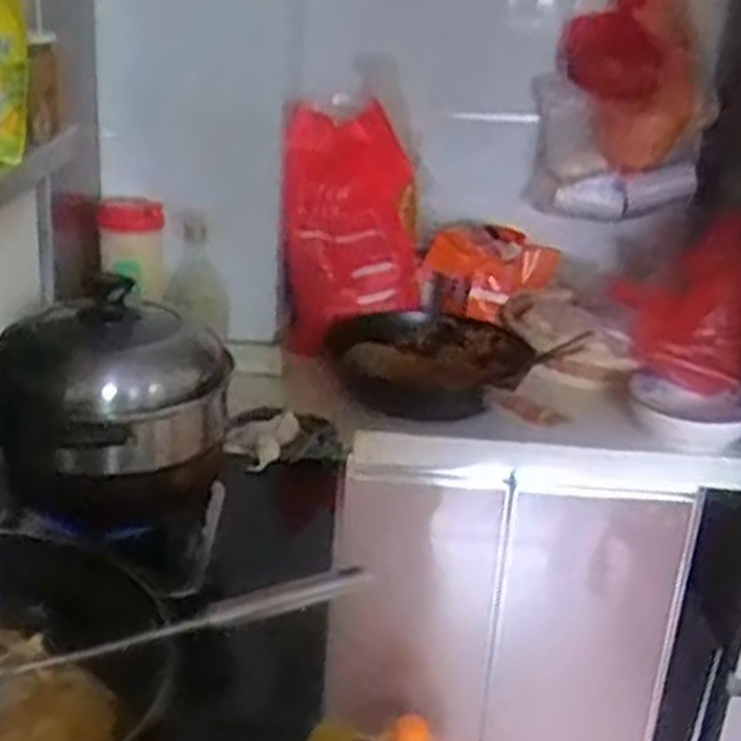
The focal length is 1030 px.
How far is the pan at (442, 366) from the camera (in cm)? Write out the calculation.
Edge pixels: (324, 338), (531, 366)
Real size ≈ 33.4 cm
Size in the image = √((531 − 324)² + (366 − 338)²) = 209 px
Depth = focal length × real size / size in the image = 1030 × 33.4 / 209 = 164.6 cm
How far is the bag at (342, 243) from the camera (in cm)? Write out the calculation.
Edge pixels: (303, 103), (310, 355)
Real size ≈ 43.5 cm
Size in the image = √((310 − 303)² + (355 − 103)²) = 252 px
Depth = focal length × real size / size in the image = 1030 × 43.5 / 252 = 177.8 cm
